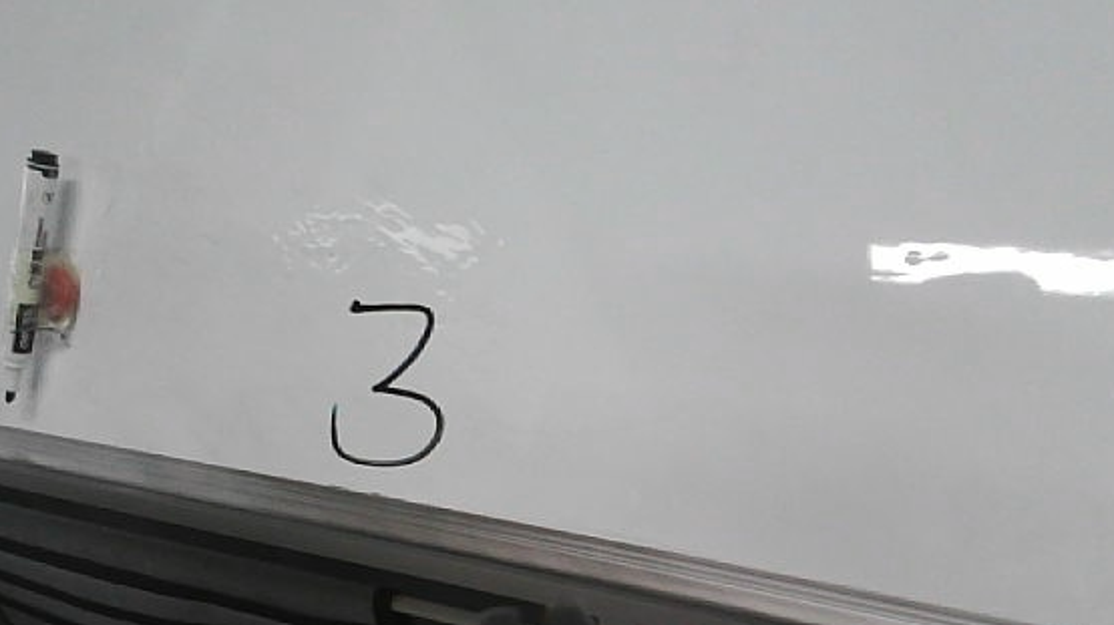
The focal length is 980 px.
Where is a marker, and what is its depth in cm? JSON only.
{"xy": [39, 197], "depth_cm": 51.3}
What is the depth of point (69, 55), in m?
0.512
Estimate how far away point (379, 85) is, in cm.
44.1
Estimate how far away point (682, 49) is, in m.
0.386
